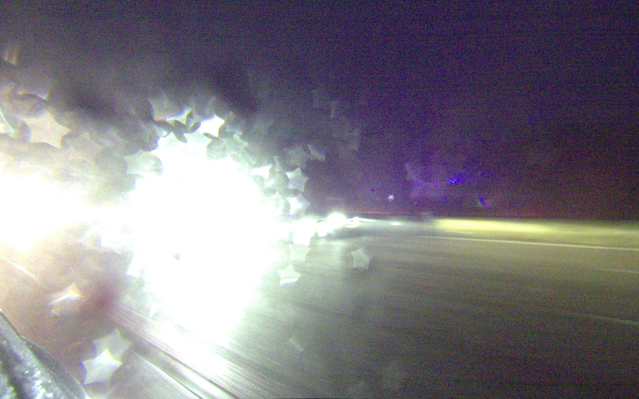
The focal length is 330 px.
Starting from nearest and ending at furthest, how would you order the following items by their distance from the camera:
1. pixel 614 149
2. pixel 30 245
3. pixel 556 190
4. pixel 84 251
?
pixel 84 251, pixel 30 245, pixel 556 190, pixel 614 149

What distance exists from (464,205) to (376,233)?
1323cm

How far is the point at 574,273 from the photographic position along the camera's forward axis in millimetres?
6606

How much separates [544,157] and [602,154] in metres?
15.1

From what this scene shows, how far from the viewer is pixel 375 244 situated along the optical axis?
36.8ft

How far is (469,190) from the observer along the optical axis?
24926 mm

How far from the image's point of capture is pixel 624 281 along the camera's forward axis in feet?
19.3

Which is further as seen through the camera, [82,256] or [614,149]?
[614,149]

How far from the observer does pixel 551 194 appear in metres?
21.6

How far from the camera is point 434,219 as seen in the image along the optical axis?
87.2ft

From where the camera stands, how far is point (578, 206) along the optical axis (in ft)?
105

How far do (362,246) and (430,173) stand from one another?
17973 mm

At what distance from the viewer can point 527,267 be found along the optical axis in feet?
23.9

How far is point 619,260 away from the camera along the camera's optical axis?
7.56 metres

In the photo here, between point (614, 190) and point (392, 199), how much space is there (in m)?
20.8

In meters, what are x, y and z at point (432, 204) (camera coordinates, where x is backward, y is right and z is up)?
(-26.67, 9.48, -0.47)

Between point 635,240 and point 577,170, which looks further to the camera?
point 577,170

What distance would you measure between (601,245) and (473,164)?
15082 millimetres

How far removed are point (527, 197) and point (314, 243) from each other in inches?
707

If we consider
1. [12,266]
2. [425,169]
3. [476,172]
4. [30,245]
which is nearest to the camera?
[12,266]

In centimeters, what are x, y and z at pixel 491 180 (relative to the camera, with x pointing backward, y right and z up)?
(-2396, 1280, 129)

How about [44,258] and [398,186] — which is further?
[398,186]

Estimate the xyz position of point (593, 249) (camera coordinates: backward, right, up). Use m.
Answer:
(-9.71, 8.17, -1.46)
